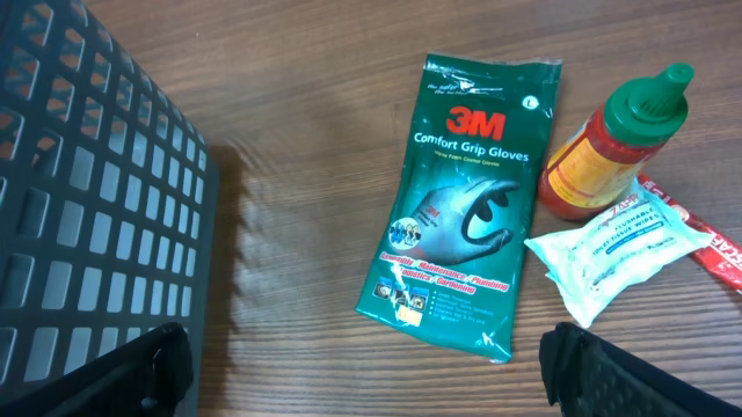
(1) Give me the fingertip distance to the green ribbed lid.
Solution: 0.222 metres
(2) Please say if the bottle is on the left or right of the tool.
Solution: right
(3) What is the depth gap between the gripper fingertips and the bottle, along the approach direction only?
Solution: 0.177 metres
